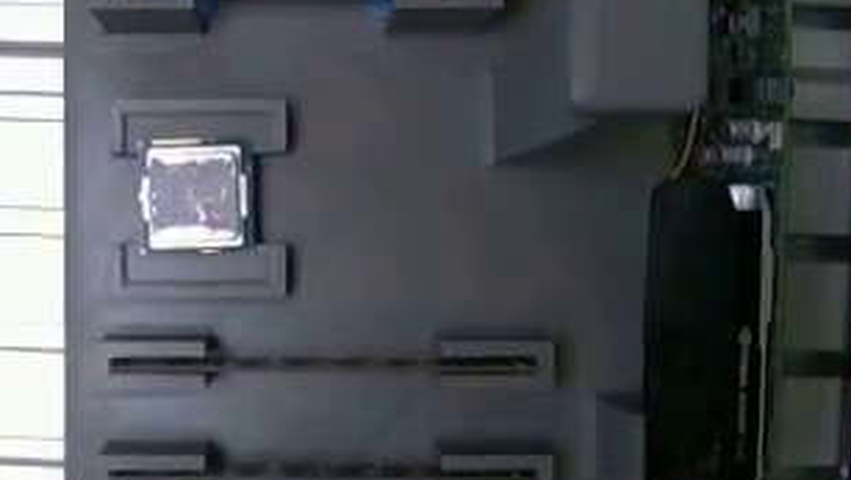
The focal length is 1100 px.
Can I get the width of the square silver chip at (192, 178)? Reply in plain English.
Close to 3.5 cm.
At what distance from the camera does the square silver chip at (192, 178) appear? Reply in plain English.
Estimated at 35.4 cm.
